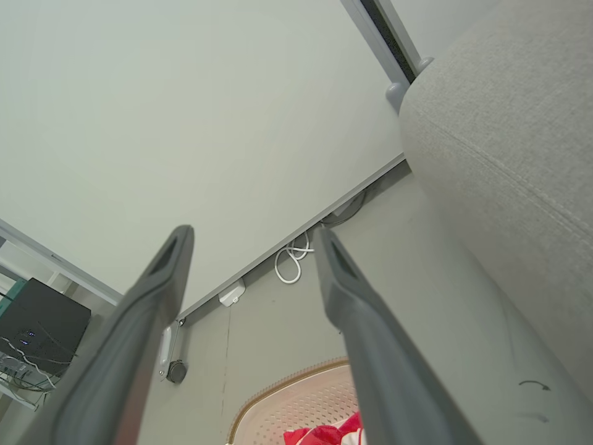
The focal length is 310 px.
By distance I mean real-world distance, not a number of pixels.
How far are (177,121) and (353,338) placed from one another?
2.281ft

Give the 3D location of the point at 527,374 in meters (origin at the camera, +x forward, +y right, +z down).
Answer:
(0.442, 0.316, 0.209)

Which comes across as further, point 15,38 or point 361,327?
point 15,38

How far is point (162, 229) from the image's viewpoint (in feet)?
2.622

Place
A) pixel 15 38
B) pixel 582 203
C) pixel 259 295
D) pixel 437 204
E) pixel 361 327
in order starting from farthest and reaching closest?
pixel 259 295 > pixel 15 38 > pixel 437 204 > pixel 582 203 > pixel 361 327

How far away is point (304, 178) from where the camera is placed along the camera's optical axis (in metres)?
0.791

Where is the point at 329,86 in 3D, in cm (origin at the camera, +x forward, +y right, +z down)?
(67.4, 7.0, -30.0)

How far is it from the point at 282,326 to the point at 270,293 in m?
0.134

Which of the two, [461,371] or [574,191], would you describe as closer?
[574,191]

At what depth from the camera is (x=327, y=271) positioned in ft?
0.289

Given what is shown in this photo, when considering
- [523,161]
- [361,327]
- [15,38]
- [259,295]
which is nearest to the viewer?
[361,327]

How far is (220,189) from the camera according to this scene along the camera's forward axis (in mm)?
766

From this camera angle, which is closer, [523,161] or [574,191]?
[574,191]

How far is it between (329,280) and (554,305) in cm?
24.2

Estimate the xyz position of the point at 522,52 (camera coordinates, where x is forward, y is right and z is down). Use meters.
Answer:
(0.297, 0.210, -0.159)

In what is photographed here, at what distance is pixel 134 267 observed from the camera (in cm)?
85.4

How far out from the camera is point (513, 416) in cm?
42.3

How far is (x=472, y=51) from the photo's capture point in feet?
1.188

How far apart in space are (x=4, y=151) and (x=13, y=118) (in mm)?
94

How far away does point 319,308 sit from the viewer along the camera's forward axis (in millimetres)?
750

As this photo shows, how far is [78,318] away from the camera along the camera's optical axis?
6.226 ft

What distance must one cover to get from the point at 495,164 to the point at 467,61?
159 millimetres

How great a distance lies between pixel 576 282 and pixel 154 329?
253mm
